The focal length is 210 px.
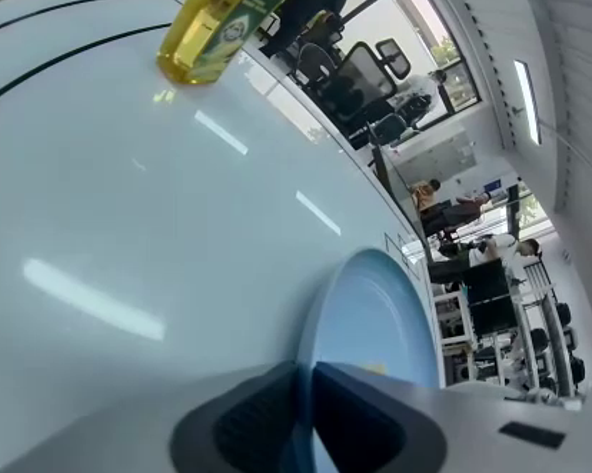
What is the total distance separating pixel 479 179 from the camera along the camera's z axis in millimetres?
4196

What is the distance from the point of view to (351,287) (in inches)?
7.02

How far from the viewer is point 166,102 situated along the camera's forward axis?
5.18 inches

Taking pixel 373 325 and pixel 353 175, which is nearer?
pixel 373 325

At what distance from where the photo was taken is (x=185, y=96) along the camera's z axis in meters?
0.146

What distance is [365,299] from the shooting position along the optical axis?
0.596ft

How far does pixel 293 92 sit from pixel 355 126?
1772 mm

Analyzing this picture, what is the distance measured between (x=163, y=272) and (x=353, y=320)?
0.448ft

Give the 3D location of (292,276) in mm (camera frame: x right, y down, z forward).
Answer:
(-3, 29, 156)

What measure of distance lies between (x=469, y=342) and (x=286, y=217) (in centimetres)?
274.1

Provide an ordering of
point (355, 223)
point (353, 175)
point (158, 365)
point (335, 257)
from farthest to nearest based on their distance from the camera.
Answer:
point (353, 175)
point (355, 223)
point (335, 257)
point (158, 365)

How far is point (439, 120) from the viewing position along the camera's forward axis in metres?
3.787

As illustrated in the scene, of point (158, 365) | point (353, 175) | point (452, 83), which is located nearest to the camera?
point (158, 365)

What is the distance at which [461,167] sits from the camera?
153.23 inches

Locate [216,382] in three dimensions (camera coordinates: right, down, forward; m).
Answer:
(-0.040, 0.071, 0.089)

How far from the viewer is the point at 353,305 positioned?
167 mm

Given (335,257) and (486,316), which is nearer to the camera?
(335,257)

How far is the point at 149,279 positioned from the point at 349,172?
317 millimetres

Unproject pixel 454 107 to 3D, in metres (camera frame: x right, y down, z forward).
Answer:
(3.164, -2.703, 3.525)

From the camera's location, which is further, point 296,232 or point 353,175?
point 353,175

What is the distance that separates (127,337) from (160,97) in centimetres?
15.6

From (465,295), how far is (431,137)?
3.266 metres

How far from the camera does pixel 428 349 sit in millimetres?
206
